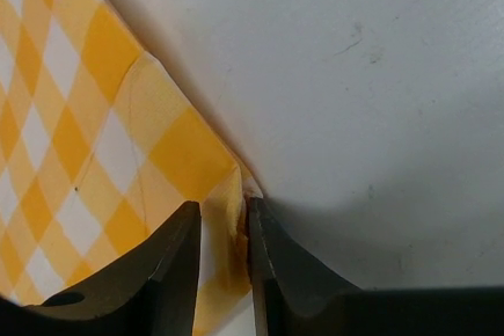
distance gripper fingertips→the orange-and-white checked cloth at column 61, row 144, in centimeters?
11.0 cm
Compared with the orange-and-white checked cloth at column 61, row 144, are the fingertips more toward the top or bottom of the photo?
bottom
